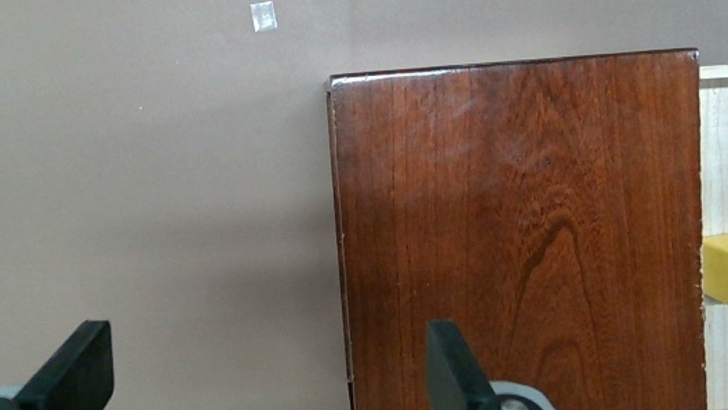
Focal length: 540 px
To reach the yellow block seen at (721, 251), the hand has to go right.
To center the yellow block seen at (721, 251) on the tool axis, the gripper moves 354 millimetres to the right and 56 millimetres down.
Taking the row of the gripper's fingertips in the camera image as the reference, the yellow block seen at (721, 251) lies above it.
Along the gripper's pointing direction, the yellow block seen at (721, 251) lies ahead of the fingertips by 270 millimetres.
